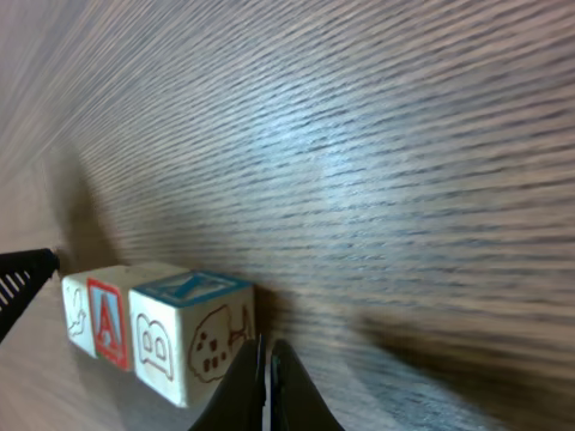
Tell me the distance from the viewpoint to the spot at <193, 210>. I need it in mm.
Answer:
143 millimetres
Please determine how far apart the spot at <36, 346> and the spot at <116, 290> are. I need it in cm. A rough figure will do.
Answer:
27 centimetres
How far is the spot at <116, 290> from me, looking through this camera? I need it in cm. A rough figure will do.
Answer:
13 centimetres
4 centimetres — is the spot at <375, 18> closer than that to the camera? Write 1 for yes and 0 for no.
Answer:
0
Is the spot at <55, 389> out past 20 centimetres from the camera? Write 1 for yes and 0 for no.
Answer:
1
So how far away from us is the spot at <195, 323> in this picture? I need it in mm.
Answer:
107 millimetres
